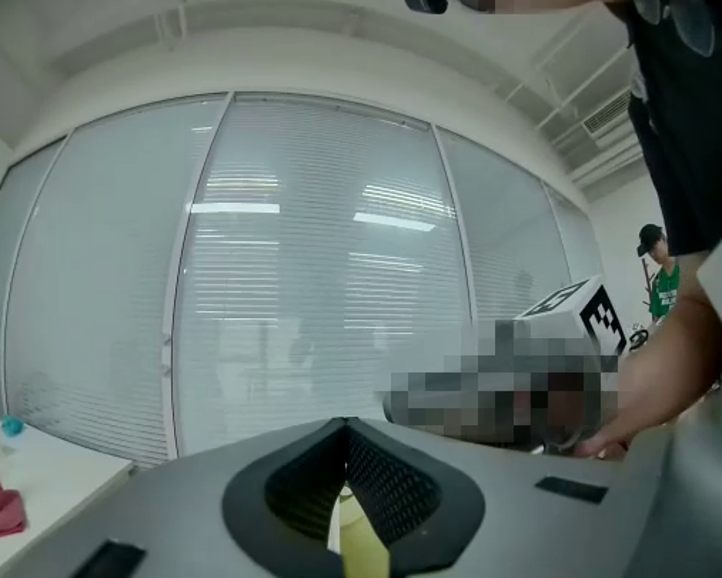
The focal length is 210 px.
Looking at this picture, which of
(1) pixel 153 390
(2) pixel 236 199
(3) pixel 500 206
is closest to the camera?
(1) pixel 153 390

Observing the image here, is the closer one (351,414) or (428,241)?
(351,414)

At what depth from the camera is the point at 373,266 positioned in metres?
0.780

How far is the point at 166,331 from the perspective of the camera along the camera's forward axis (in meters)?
0.498

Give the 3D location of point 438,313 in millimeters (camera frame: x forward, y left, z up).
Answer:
(821, -306, -92)

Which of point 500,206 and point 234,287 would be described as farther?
point 500,206

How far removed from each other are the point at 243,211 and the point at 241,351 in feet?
1.577

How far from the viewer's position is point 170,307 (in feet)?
1.715

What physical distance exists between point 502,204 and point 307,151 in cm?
110.1

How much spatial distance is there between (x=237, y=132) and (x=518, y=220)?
5.093 ft

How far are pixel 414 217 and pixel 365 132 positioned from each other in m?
0.503

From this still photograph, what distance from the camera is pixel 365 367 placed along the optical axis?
69.1 centimetres

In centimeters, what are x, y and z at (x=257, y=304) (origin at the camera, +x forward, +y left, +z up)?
(63.1, 32.6, -4.6)

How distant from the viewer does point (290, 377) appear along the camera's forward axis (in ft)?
2.010

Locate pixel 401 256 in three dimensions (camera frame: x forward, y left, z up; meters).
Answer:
(0.826, -0.156, 0.127)

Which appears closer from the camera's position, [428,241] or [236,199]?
[236,199]

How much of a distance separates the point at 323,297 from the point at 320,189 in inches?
16.75

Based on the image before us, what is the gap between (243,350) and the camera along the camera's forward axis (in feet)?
1.927

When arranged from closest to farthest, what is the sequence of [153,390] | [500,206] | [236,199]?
[153,390] < [236,199] < [500,206]

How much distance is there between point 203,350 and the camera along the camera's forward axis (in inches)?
21.50

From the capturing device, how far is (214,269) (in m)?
0.610

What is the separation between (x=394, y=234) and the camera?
839 millimetres

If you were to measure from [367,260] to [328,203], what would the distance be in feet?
0.860
